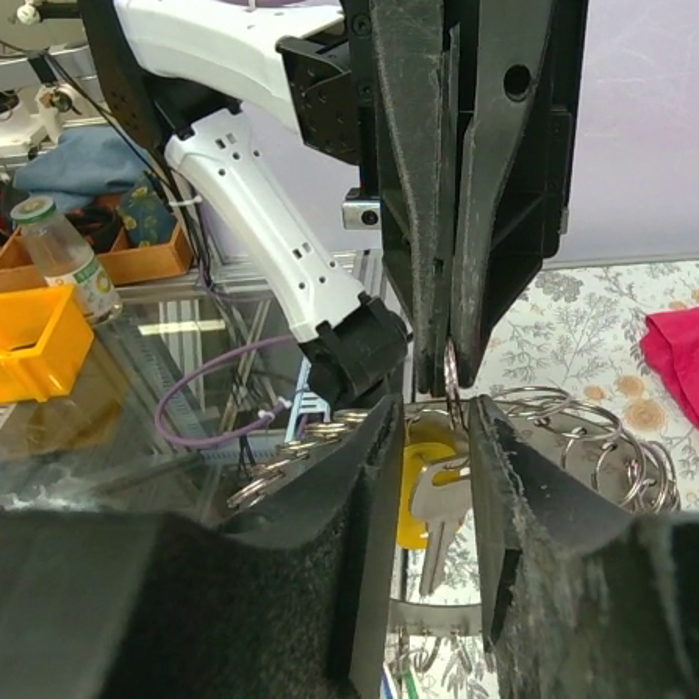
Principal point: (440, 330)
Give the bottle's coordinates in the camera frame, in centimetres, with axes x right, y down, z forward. (-45.1, -9.1, 72.3)
